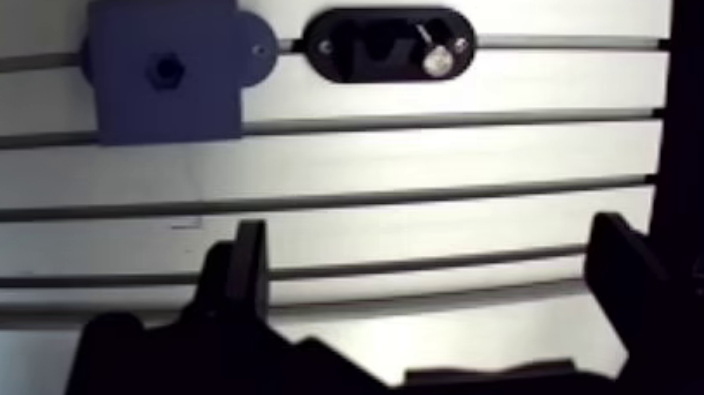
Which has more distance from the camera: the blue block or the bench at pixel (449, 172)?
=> In terms of distance to the camera, between the bench and the blue block the larger belongs to the bench.
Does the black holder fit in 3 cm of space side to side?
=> no
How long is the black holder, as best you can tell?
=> In real life, the black holder is about 10.6 cm long.
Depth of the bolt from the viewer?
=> The distance between the lens and the bolt is 35.3 cm.
